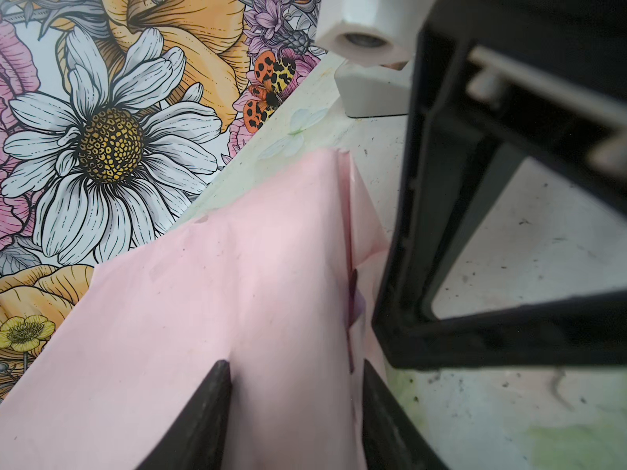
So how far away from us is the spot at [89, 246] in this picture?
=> Its depth is about 15.0 in.
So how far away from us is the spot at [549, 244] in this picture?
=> Its depth is about 5.7 in.
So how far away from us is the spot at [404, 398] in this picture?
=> Its depth is about 5.4 in.
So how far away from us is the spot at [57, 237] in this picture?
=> Its depth is about 13.9 in.
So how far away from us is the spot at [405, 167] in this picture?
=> Its depth is about 2.6 in.
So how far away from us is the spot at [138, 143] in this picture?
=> Its depth is about 15.1 in.
